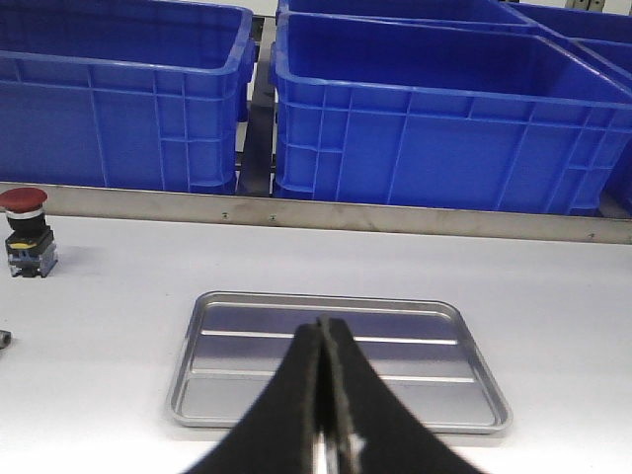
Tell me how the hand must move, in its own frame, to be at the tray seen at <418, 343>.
right by 3.3 inches / down by 6.5 inches / forward by 9.9 inches
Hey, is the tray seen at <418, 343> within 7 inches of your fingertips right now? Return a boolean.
false
